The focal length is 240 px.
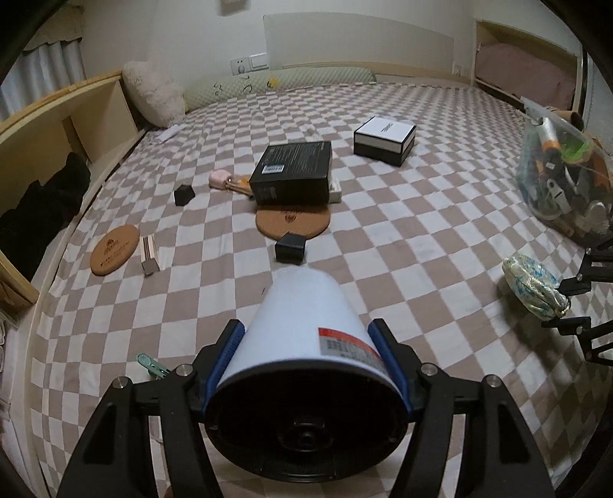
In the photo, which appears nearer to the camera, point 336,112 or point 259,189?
point 259,189

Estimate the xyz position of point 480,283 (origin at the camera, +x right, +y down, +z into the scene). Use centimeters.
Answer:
(19.3, 2.3, 20.5)

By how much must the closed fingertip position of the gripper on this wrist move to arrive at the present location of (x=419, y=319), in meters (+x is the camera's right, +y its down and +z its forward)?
(0.106, 0.017, 0.062)

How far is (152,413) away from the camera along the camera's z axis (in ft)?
0.203

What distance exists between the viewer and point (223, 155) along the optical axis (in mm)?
430

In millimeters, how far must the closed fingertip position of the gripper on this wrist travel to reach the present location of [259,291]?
103

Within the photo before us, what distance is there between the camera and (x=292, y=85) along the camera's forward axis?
0.788 meters

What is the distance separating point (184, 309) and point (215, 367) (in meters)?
0.151

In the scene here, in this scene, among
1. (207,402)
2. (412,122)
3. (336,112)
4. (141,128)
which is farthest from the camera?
(141,128)

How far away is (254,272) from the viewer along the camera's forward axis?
0.789 feet

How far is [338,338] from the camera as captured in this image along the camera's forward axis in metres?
0.084

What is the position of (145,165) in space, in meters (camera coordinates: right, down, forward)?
(-0.384, -0.235, 0.438)

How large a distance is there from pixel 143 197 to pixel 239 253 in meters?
0.264

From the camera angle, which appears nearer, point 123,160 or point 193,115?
point 123,160

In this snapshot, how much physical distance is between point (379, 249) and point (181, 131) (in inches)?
27.19

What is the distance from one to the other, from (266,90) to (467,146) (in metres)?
0.791

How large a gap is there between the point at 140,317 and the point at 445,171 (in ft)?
1.654

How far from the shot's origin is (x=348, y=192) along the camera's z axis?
332 millimetres

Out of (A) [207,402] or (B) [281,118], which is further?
(B) [281,118]

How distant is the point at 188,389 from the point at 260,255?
0.642 feet

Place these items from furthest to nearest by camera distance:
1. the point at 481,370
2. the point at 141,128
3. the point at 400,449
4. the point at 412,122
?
the point at 141,128
the point at 412,122
the point at 481,370
the point at 400,449

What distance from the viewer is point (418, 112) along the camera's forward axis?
1.866ft

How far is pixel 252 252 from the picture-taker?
0.261 m

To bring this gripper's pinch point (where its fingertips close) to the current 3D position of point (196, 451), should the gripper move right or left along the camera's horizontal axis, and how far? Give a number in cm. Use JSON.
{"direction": "left", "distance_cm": 2.9}

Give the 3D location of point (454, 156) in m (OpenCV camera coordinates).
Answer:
(0.317, -0.225, 0.385)

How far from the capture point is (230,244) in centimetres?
27.1

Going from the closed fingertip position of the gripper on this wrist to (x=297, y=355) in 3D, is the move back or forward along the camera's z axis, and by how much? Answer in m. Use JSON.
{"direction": "back", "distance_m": 0.057}
